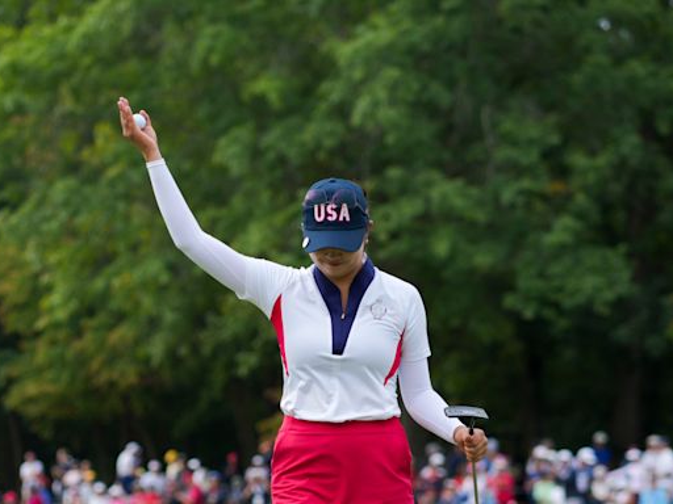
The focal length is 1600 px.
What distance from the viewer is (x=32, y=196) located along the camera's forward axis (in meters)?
32.3

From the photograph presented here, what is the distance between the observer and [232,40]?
91.4 ft

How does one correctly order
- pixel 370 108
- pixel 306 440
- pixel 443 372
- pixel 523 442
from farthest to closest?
pixel 523 442 > pixel 443 372 > pixel 370 108 > pixel 306 440

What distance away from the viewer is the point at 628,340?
33.5 meters

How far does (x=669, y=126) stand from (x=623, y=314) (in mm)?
5846

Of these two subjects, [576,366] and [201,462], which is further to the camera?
[201,462]

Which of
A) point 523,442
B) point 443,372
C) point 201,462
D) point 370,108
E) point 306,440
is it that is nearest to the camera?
point 306,440

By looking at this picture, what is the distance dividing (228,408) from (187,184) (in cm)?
1853

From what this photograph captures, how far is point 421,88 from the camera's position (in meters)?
26.9

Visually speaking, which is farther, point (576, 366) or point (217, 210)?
point (576, 366)

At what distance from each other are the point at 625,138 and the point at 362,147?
4.65 metres

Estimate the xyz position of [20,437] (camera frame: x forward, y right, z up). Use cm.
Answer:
(4996, -988, -581)

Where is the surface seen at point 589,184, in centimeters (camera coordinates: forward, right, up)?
(2793, 442, 118)

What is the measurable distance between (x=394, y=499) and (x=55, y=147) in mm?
26897

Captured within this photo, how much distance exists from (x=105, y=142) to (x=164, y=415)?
58.5 ft

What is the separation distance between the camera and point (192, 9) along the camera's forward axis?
94.7ft

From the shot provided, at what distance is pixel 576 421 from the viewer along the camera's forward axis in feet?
138

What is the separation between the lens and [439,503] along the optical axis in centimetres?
2470

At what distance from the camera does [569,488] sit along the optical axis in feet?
80.9

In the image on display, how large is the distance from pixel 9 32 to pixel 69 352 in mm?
8612

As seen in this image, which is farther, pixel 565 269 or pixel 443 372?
pixel 443 372

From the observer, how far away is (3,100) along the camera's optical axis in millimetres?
30729

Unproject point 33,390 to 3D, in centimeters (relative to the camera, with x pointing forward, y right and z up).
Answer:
(4081, -773, -354)
